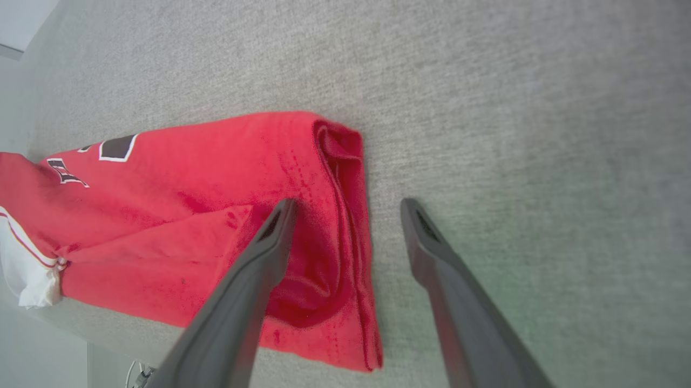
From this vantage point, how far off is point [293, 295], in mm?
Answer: Looks like 119 mm.
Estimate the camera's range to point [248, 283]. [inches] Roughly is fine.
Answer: Looks like 3 in.
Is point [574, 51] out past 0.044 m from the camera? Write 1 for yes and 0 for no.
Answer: 1
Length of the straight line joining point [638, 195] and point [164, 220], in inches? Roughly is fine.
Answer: Just about 9 in.
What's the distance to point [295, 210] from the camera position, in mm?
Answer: Depth: 108 mm.
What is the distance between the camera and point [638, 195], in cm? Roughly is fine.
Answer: Point [638, 195] sits about 8 cm away.
